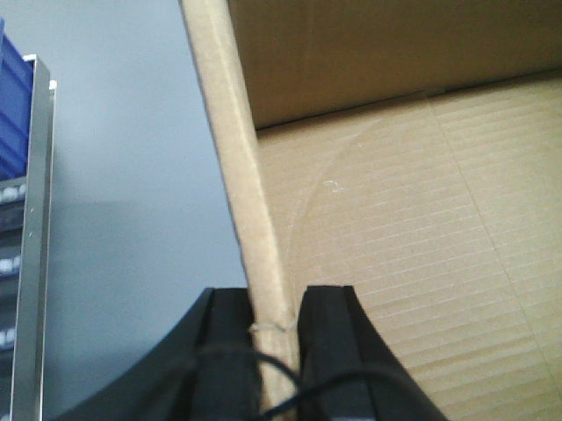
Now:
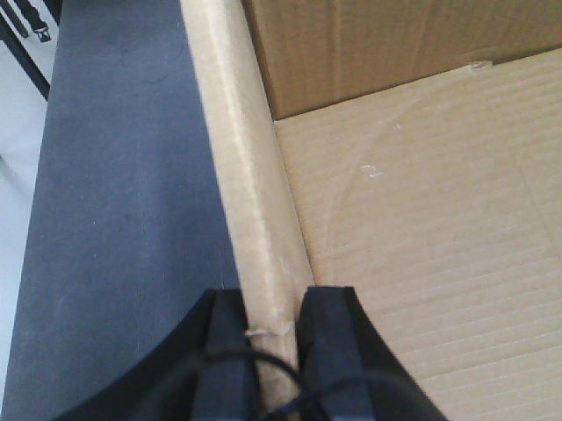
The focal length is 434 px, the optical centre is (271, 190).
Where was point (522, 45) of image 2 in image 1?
[472, 74]
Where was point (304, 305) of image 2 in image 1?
on the gripper
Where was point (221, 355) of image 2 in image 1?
on the gripper
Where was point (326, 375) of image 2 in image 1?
on the gripper
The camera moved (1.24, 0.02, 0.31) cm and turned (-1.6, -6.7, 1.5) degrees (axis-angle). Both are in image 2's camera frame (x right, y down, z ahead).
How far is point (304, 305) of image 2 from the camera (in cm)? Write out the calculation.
Match in image 1: it moves with the camera, so can't triangulate
Depth ≈ 9.9 cm
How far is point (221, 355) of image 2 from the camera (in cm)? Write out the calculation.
Match in image 1: it moves with the camera, so can't triangulate
Depth ≈ 8.2 cm
